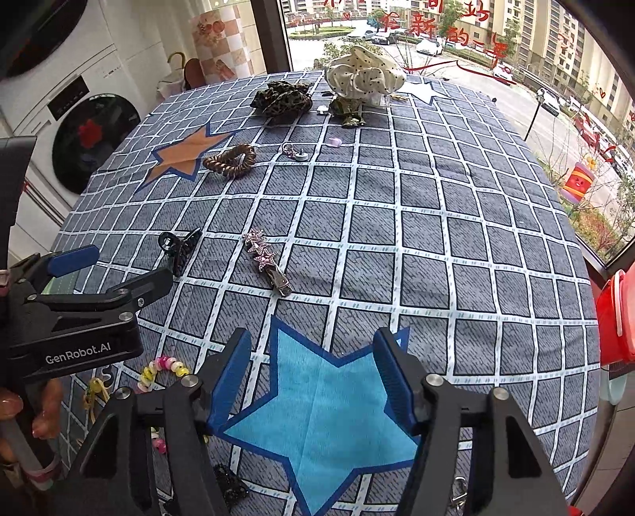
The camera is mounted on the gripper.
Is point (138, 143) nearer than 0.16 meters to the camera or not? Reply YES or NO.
NO
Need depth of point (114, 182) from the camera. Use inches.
11.0 inches
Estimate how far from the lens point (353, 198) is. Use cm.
19.3 centimeters
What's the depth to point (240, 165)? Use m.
0.217 meters
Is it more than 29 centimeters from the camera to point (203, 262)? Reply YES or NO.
NO
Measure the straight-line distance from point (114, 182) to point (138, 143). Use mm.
104 millimeters
